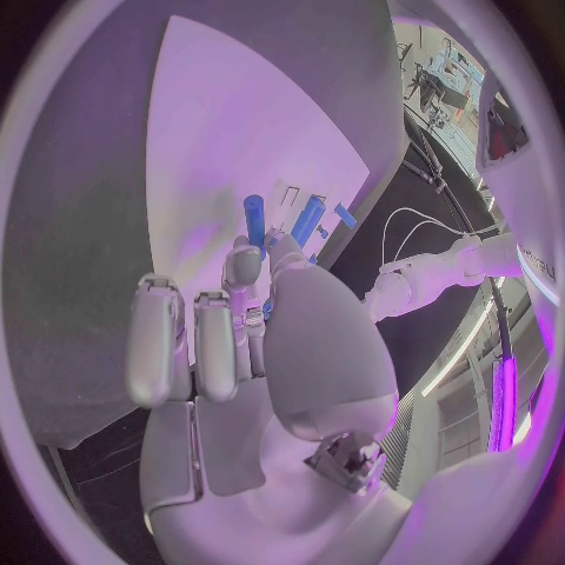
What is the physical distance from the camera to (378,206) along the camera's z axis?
0.632 metres

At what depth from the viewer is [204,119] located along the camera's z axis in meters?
0.066

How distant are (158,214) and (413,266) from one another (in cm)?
46.3

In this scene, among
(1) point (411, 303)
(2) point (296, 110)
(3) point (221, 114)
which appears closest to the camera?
(3) point (221, 114)

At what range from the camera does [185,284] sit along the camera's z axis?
5.49 inches

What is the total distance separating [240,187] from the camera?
0.382 feet

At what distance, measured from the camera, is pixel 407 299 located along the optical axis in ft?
0.961

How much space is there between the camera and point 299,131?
11.4 centimetres

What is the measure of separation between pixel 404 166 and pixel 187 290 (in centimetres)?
88.2

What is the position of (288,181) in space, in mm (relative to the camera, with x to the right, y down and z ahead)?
(13, -81, 149)

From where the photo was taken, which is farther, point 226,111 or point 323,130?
point 323,130

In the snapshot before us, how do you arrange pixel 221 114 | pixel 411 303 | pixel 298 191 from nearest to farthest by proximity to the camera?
1. pixel 221 114
2. pixel 298 191
3. pixel 411 303

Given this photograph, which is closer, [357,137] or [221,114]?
[221,114]

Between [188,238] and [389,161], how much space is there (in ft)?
1.770

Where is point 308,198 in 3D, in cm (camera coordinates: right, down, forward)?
(3.6, -7.4, 16.6)

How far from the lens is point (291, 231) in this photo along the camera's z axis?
192 millimetres

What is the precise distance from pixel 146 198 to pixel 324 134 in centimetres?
16.4

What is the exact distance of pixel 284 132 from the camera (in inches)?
4.18

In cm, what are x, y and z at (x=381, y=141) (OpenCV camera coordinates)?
(21.4, -22.7, 23.3)

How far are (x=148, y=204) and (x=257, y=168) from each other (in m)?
0.082

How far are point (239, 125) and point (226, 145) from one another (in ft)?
0.044

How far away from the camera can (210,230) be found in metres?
0.122
